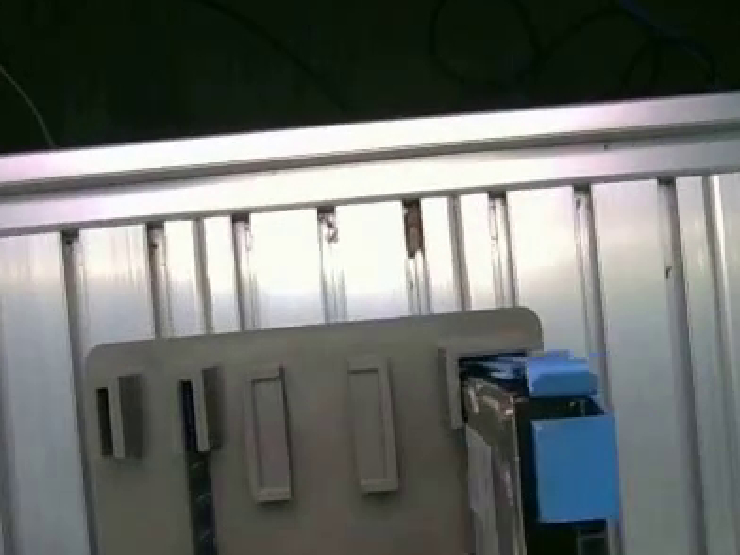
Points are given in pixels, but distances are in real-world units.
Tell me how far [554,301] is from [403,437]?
9.4 centimetres

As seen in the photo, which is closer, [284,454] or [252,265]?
[284,454]

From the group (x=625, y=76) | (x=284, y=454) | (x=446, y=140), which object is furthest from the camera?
(x=625, y=76)

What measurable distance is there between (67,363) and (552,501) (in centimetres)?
25.1

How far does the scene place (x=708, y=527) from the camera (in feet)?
1.101

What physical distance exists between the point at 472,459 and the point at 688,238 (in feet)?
0.506

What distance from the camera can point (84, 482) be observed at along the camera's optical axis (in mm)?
346

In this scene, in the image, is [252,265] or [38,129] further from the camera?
[38,129]

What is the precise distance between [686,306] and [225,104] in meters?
1.003

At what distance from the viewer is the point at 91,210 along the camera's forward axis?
357 mm

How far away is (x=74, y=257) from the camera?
36.0 centimetres

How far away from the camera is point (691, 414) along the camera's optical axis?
1.121ft

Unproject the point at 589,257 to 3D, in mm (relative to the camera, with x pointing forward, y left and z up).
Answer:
(352, -104, 9)

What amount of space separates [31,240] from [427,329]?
18.9 cm

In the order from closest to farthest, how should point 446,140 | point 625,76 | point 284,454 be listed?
point 284,454, point 446,140, point 625,76

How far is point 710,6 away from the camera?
1.213 meters

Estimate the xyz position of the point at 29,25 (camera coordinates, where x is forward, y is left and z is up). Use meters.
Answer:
(1.246, 0.543, 0.400)

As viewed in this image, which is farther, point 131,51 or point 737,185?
point 131,51

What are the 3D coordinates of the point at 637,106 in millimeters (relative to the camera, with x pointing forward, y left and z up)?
(352, -125, 80)

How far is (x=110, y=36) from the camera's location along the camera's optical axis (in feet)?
4.069

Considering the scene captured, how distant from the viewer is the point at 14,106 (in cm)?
123.9

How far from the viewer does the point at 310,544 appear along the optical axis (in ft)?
1.089

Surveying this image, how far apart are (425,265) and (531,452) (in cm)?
17.3
